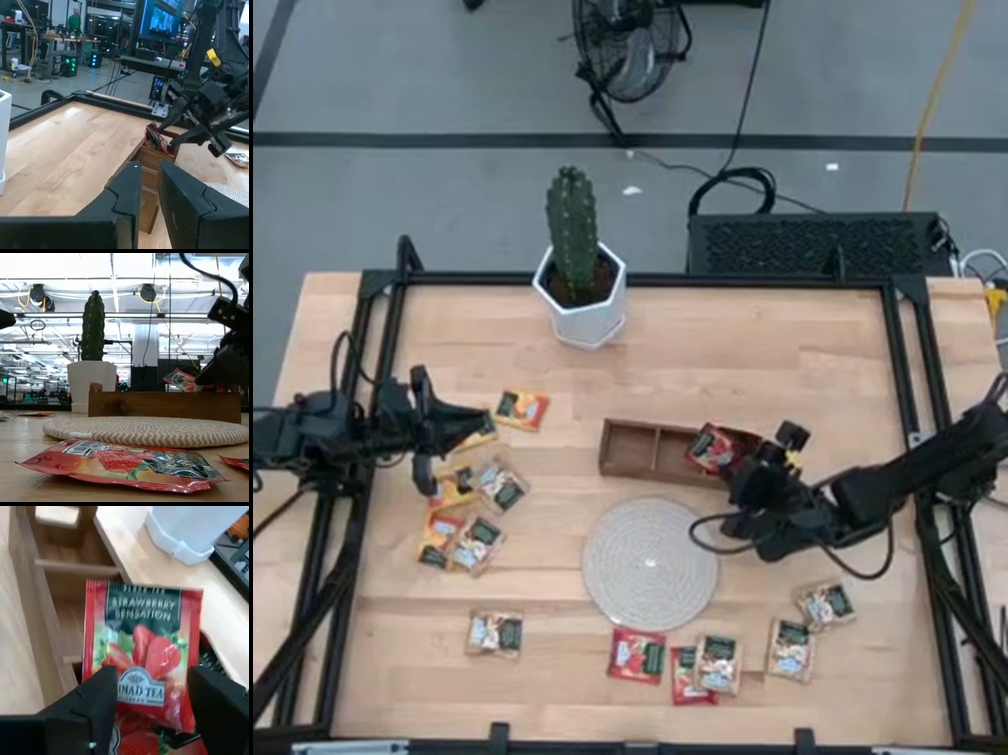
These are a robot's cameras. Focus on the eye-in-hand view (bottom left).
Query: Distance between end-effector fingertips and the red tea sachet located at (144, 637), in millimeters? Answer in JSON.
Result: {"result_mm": 17}
